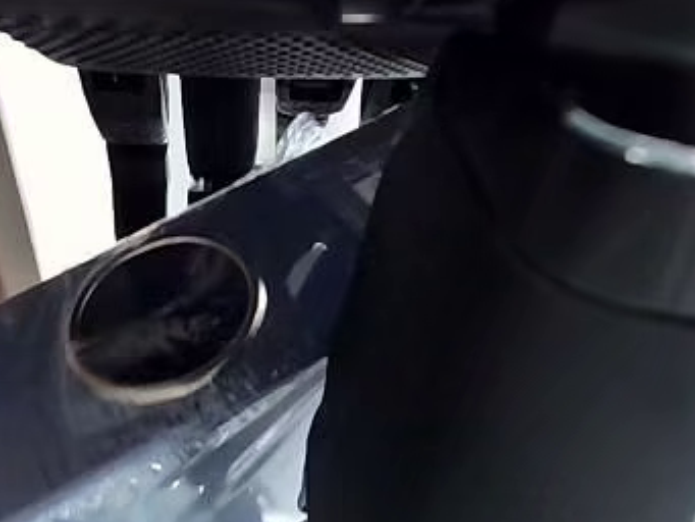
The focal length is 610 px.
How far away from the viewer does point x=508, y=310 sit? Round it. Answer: 5 cm
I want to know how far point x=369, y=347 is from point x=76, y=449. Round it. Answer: 4 cm
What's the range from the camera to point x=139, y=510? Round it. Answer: 8 cm
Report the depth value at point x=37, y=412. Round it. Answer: 8 cm
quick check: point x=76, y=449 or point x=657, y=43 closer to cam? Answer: Point x=657, y=43
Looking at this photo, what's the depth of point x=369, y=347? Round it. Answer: 6 cm
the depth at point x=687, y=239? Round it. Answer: 5 cm
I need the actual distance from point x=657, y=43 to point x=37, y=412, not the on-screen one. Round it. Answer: 8 cm
